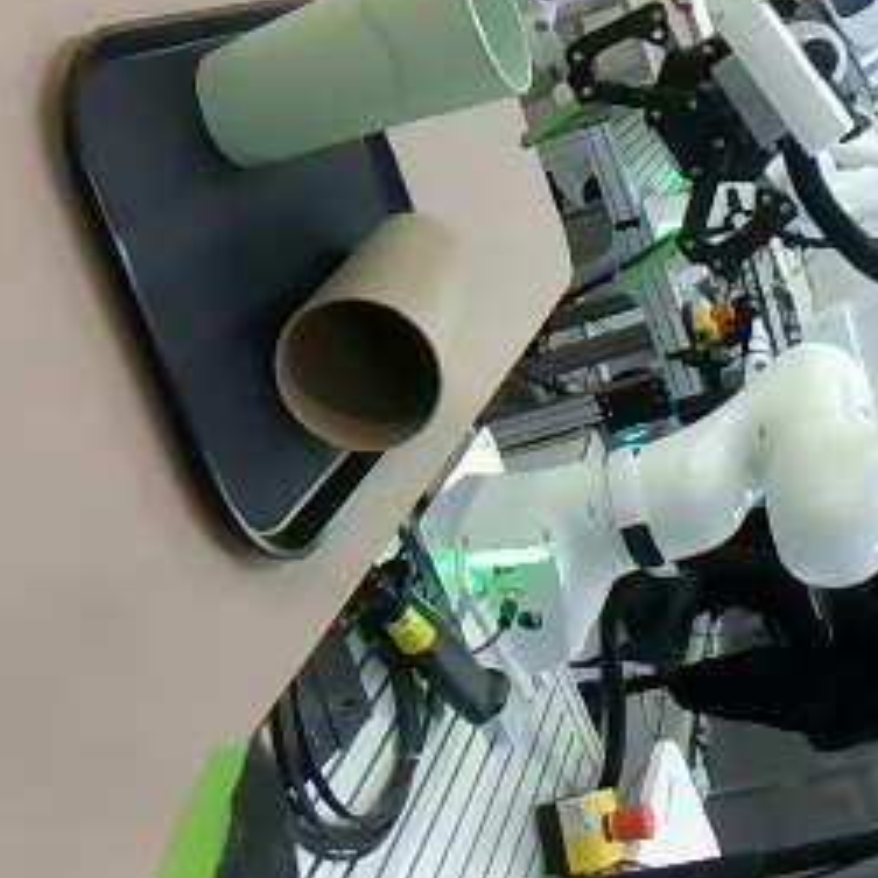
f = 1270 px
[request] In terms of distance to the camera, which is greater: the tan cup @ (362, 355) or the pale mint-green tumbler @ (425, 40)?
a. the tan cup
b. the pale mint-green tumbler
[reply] a. the tan cup
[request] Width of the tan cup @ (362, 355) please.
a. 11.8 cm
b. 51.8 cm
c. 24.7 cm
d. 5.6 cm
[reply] a. 11.8 cm
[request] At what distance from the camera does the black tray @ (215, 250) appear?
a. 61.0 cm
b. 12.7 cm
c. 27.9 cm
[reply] a. 61.0 cm
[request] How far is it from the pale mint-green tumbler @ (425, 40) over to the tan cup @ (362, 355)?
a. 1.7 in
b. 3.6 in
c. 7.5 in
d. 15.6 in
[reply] c. 7.5 in
